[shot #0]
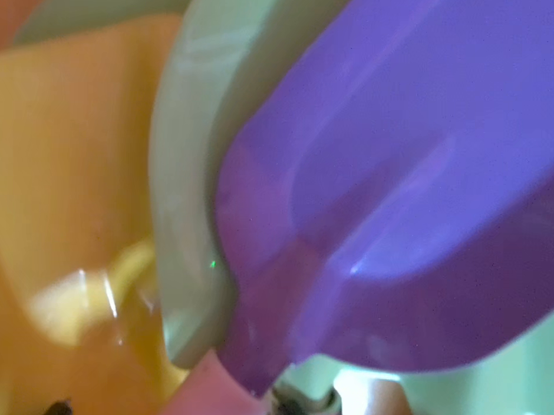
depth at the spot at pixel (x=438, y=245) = 9.3 centimeters.
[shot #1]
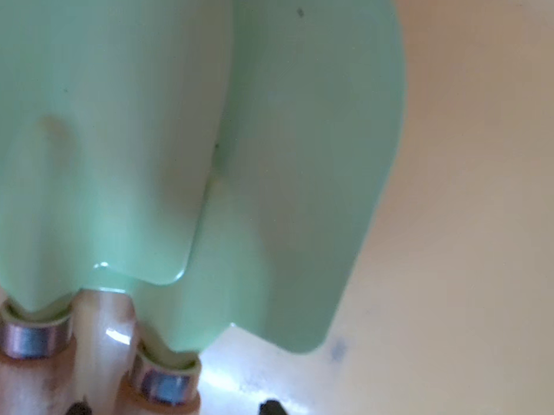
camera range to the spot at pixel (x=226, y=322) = 9.6 centimeters.
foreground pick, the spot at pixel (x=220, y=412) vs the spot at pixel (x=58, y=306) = The spot at pixel (x=58, y=306).
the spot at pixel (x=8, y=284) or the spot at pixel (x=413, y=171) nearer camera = The spot at pixel (x=8, y=284).
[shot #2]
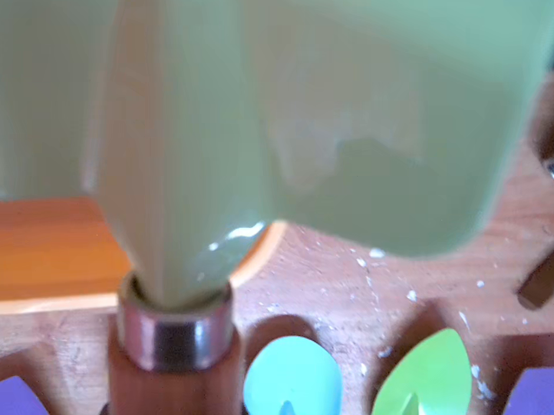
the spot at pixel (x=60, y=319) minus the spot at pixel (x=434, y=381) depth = -7.7 centimeters.
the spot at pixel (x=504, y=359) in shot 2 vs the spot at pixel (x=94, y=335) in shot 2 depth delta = 9.3 centimeters.
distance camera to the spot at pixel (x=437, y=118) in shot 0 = 8.1 centimeters.
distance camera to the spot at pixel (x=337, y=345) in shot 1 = 12.2 centimeters.
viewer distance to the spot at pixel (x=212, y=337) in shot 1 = 9.5 centimeters.
